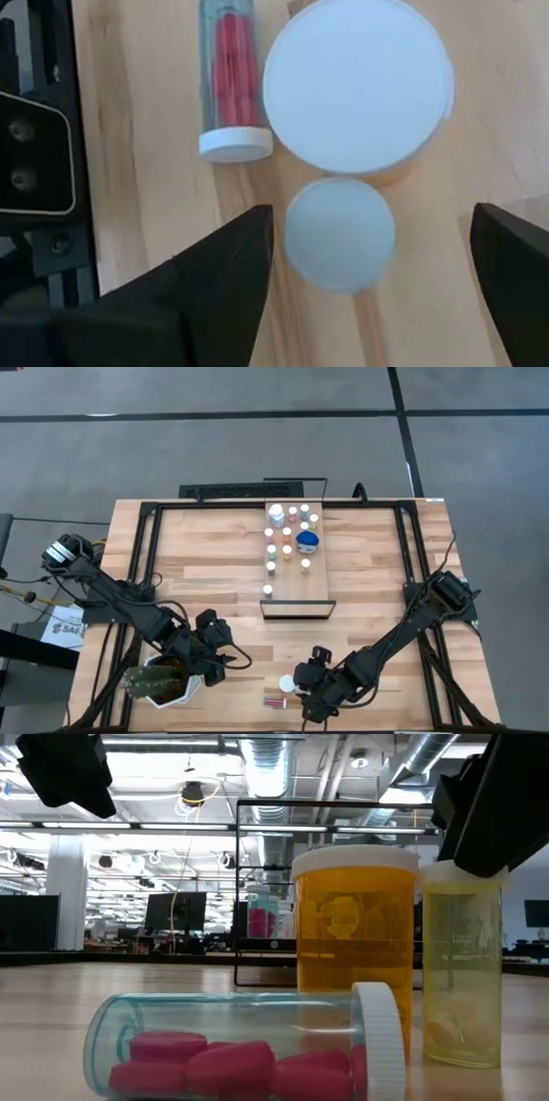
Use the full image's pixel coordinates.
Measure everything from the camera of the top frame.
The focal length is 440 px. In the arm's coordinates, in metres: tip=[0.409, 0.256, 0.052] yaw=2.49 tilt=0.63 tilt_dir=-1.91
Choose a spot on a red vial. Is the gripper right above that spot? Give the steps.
Red vial: at (230, 70)
Going straight down, the gripper lands at: (376, 223)
Error right in the image ≈ -0.058 m
Error up in the image ≈ 0.059 m
Image right, in the arm's axes = (cos(yaw), sin(yaw)) = (cos(2.49), sin(2.49)) = (-0.795, 0.606)
Image up, in the arm's axes = (-sin(yaw), cos(yaw)) = (-0.606, -0.795)
Move = error right · image right + error up · image up = -0.058 · (-0.795, 0.606) + 0.059 · (-0.606, -0.795) = (0.010, -0.082) m
Goal = tip + move = (0.409, 0.256) + (0.010, -0.082) = (0.419, 0.174) m
Distance to move = √(0.010² + (-0.082)²) = 0.083 m
Lined up (within 0.02 m)? 0.083 ≥ 0.02, so no
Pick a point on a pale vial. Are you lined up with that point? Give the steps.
Pale vial: at (338, 235)
Going straight down, the gripper lands at: (376, 223)
Error right in the image ≈ -0.010 m
Error up in the image ≈ -0.002 m
Image right, in the arm's axes = (cos(yaw), sin(yaw)) = (cos(2.49), sin(2.49)) = (-0.795, 0.606)
Image up, in the arm's axes = (-sin(yaw), cos(yaw)) = (-0.606, -0.795)
Move = error right · image right + error up · image up = -0.010 · (-0.795, 0.606) + (-0.002) · (-0.606, -0.795) = (0.009, -0.004) m
Goal = tip + move = (0.409, 0.256) + (0.009, -0.004) = (0.418, 0.252) m
Distance to move = √(0.009² + (-0.004)²) = 0.010 m
Lined up (within 0.02 m)? 0.010 < 0.02, so yes
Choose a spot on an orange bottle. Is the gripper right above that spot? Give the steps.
Orange bottle: at (358, 85)
Going straight down, the gripper lands at: (376, 223)
Error right in the image ≈ -0.001 m
Error up in the image ≈ 0.032 m
Image right, in the arm's axes = (cos(yaw), sin(yaw)) = (cos(2.49), sin(2.49)) = (-0.795, 0.606)
Image up, in the arm's axes = (-sin(yaw), cos(yaw)) = (-0.606, -0.795)
Move = error right · image right + error up · image up = -0.001 · (-0.795, 0.606) + 0.032 · (-0.606, -0.795) = (-0.019, -0.026) m
Goal = tip + move = (0.409, 0.256) + (-0.019, -0.026) = (0.390, 0.230) m
Distance to move = √((-0.019)² + (-0.026)²) = 0.032 m
Lined up (within 0.02 m)? 0.032 ≥ 0.02, so no
